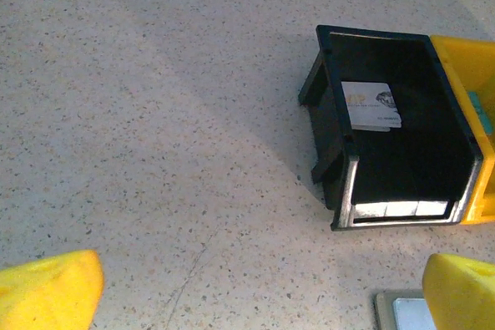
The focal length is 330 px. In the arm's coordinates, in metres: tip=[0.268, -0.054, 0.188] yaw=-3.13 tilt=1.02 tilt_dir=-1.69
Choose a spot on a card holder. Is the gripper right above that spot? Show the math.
Card holder: pixel (405, 325)
Spot straight below the gripper: (214, 313)
Error right in the image ≈ 0.155 m
Error up in the image ≈ -0.006 m
Image right, in the arm's axes = (cos(yaw), sin(yaw)) = (cos(-3.13), sin(-3.13)) = (-1.000, -0.012)
Image up, in the arm's axes = (-sin(yaw), cos(yaw)) = (0.012, -1.000)
Move = error right × image right + error up × image up = 0.155 × (-1.000, -0.012) + (-0.006) × (0.012, -1.000) = (-0.155, 0.004) m
New position = tip + move = (0.268, -0.054) + (-0.155, 0.004) = (0.113, -0.050) m
Length of the move = √((-0.155)² + 0.004²) = 0.155 m
Lined up (within 0.02 m)? 0.155 ≥ 0.02, so no
